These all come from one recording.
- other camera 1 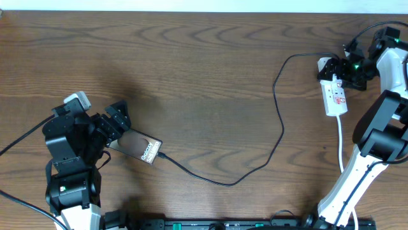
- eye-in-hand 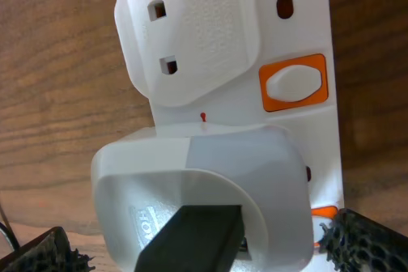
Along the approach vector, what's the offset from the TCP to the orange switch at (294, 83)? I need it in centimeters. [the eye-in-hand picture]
Measured along the approach axis, the fingertips are short of the orange switch at (294, 83) by 1.5 cm.
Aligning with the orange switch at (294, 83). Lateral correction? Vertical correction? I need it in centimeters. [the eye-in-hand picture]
Lining the jaws up with the orange switch at (294, 83) requires a translation of 3.4 cm to the right and 5.4 cm up.
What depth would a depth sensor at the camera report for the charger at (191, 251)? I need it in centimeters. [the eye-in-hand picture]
The charger at (191, 251) has a depth from the camera of 5.2 cm.
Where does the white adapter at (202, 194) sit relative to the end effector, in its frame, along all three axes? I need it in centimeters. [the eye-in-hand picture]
The three-part move needed to put the fingertips on the white adapter at (202, 194) is 0.3 cm to the right, 3.0 cm up and 1.4 cm back.
